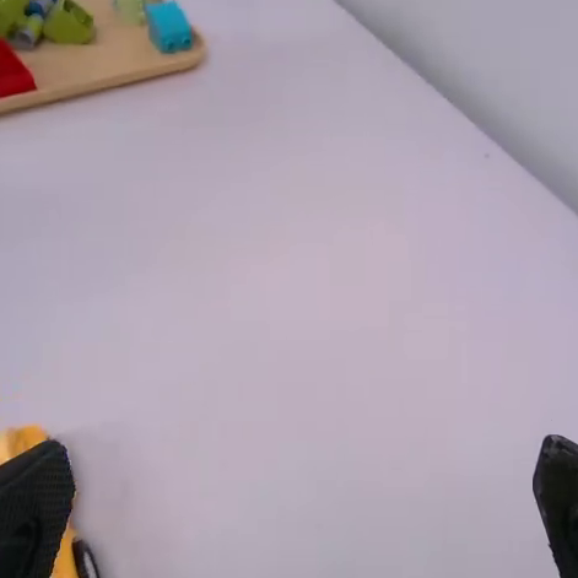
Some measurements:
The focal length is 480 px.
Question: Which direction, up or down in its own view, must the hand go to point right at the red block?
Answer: up

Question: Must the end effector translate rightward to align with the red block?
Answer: no

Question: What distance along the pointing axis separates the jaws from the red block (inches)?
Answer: 13.5

